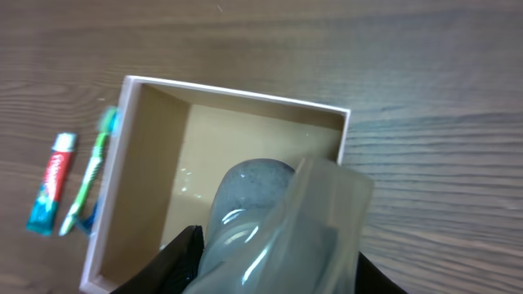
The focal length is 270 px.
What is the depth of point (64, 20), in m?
0.408
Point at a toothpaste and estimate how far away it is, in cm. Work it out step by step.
Position in the image: (41, 223)
Opposite edges: (38, 232), (63, 133)
Size in the image = √((63 - 38)² + (232 - 133)²) = 102 px
Real size ≈ 14.7 cm
Depth = focal length × real size / size in the image = 270 × 14.7 / 102 = 38.9 cm
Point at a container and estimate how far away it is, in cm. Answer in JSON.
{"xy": [194, 127], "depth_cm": 32.9}
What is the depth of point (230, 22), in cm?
32.9
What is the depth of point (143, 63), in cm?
35.9
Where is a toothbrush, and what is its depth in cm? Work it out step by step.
Position in the image: (106, 126)
Opposite edges: (67, 233), (114, 107)
Size in the image = √((114 - 67)² + (233 - 107)²) = 134 px
Real size ≈ 18.7 cm
Depth = focal length × real size / size in the image = 270 × 18.7 / 134 = 37.7 cm
